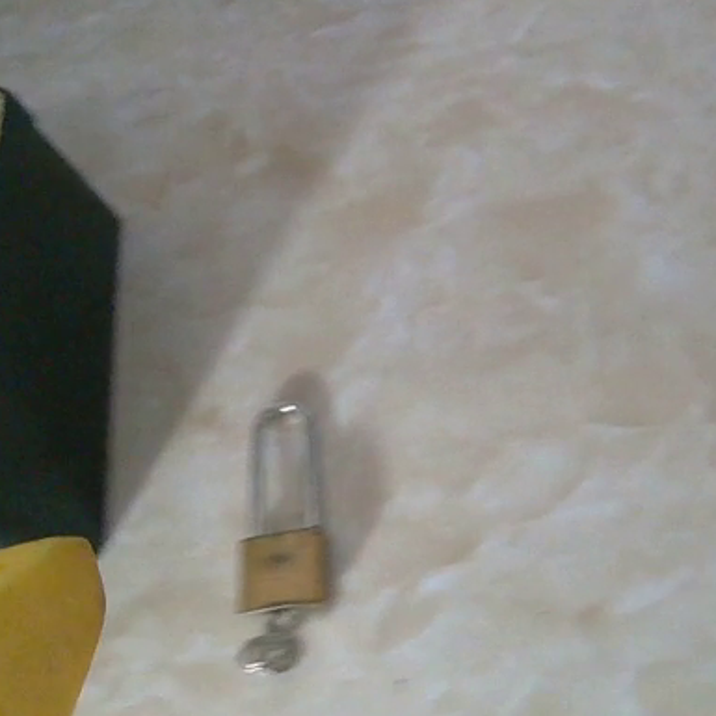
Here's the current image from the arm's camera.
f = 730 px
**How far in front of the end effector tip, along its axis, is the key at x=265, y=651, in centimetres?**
~10.5 cm

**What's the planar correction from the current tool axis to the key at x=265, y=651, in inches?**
Left by 2.6 in; down by 5.8 in

